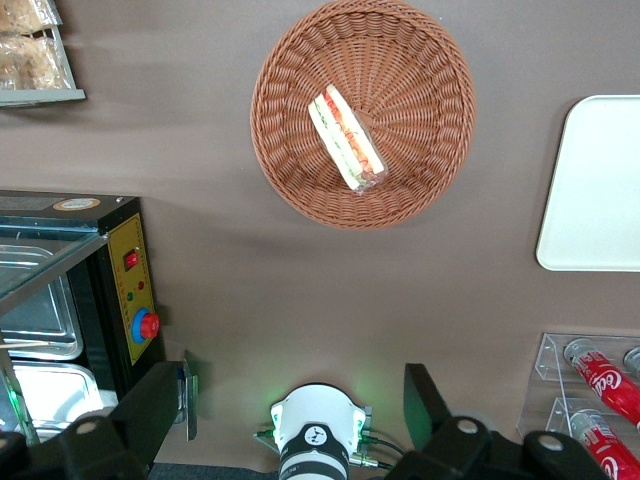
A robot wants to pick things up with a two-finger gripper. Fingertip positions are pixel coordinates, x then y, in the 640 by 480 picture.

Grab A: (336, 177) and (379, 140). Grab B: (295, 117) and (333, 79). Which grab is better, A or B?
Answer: A

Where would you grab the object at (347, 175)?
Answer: [[323, 159], [368, 121]]

